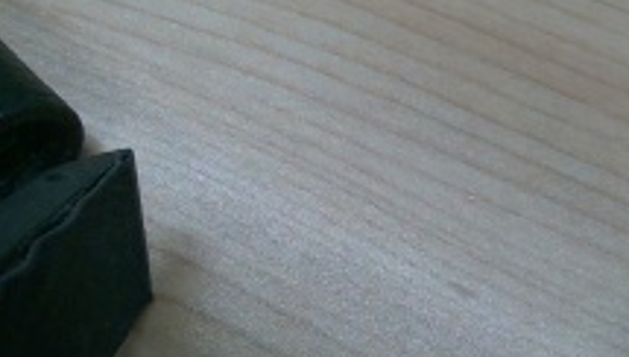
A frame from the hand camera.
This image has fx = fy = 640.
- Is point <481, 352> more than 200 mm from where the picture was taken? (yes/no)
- no
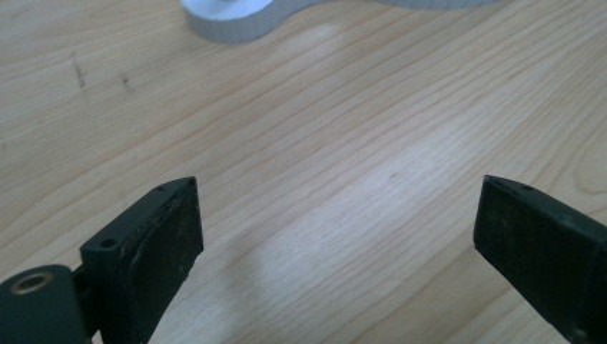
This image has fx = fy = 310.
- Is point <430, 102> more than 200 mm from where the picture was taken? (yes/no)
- no
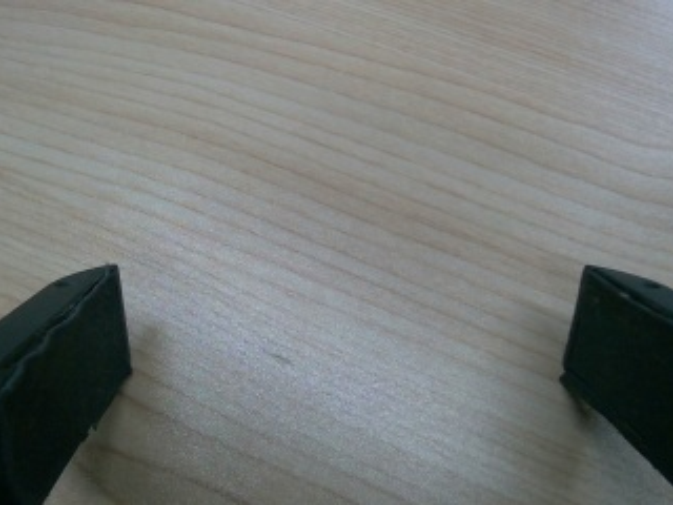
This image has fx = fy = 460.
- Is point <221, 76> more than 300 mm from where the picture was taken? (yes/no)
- no
